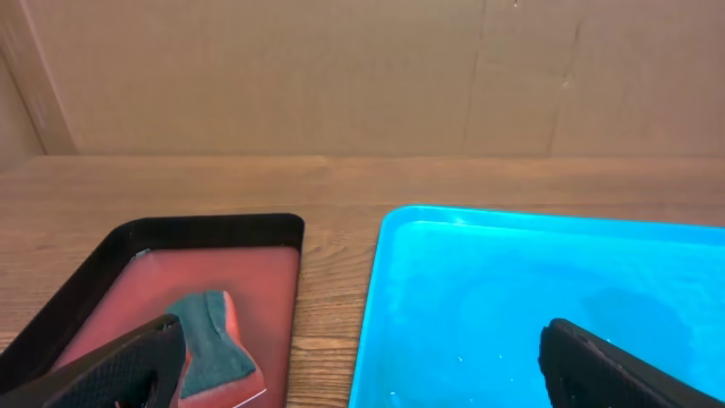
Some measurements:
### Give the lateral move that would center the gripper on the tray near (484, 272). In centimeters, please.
11.6 centimetres right

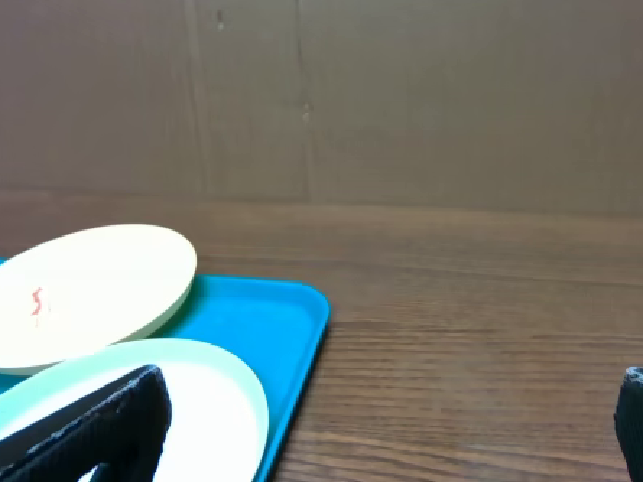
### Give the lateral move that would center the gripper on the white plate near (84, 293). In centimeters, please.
28.0 centimetres left

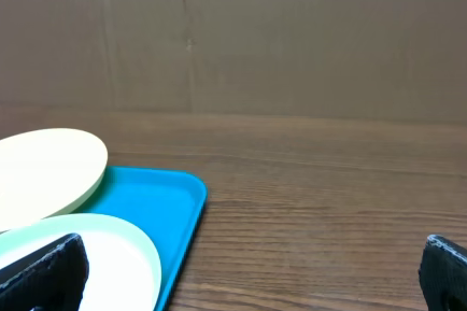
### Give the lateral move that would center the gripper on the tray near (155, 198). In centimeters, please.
11.4 centimetres left

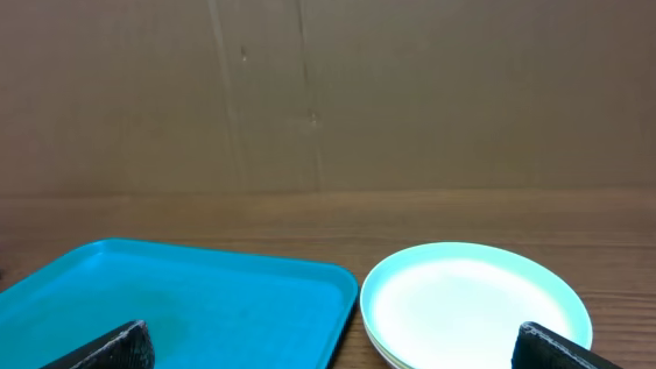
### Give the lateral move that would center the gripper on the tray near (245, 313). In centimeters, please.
8.9 centimetres left

